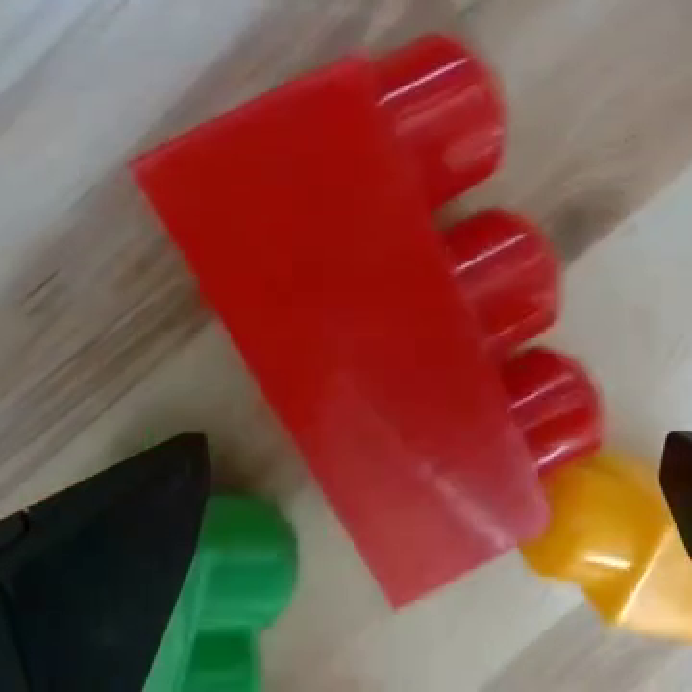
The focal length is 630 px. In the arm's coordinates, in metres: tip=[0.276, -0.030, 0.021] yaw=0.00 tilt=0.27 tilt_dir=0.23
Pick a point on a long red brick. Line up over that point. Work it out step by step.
Long red brick: pixel (385, 366)
Going straight down, the gripper lands at: (441, 454)
Error right in the image ≈ -0.010 m
Error up in the image ≈ 0.018 m
Image right, in the arm's axes = (cos(yaw), sin(yaw)) = (cos(0.00), sin(0.00)) = (1.000, 0.000)
Image up, in the arm's axes = (-sin(yaw), cos(yaw)) = (0.000, 1.000)
Move = error right × image right + error up × image up = -0.010 × (1.000, 0.000) + 0.018 × (0.000, 1.000) = (-0.010, 0.018) m
New position = tip + move = (0.276, -0.030) + (-0.010, 0.018) = (0.266, -0.012) m
Distance to move = √((-0.010)² + 0.018²) = 0.021 m
Lined up to begin with (within 0.02 m)? 0.021 ≥ 0.02, so no
